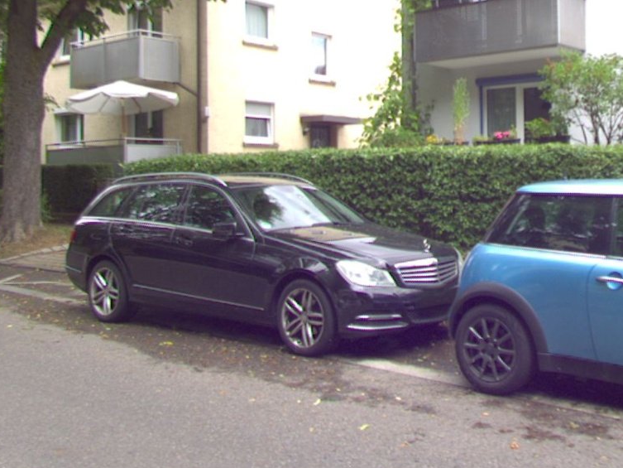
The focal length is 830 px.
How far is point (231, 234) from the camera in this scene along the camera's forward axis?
7307 mm

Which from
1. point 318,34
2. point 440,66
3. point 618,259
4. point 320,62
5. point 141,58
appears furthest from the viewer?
point 320,62

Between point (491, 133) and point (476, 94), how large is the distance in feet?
3.10

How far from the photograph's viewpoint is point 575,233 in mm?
6056

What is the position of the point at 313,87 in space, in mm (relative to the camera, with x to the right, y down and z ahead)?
(123, -4536, 26388)

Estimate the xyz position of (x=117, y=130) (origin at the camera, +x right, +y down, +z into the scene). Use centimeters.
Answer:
(-580, -314, 2661)

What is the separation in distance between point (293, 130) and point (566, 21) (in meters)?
11.8

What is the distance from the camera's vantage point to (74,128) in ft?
102

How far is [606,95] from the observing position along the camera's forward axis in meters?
12.1

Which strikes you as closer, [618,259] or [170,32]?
[618,259]

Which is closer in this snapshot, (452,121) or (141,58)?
(452,121)

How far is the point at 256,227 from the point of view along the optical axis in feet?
24.4

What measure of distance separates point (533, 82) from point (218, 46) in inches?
418

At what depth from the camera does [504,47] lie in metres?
15.3

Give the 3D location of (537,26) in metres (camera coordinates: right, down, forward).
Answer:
(4.20, -3.76, 14.74)

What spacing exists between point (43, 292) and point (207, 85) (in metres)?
12.9

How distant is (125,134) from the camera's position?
23.5 metres

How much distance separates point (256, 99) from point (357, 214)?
667 inches

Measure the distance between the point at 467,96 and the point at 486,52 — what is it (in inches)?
71.3

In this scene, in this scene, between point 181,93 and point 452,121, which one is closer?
point 452,121

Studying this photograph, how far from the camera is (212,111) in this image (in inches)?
930

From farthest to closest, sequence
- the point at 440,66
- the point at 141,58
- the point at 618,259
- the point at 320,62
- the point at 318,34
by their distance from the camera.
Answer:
the point at 320,62 > the point at 318,34 > the point at 141,58 > the point at 440,66 > the point at 618,259

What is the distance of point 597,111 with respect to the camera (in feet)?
40.2
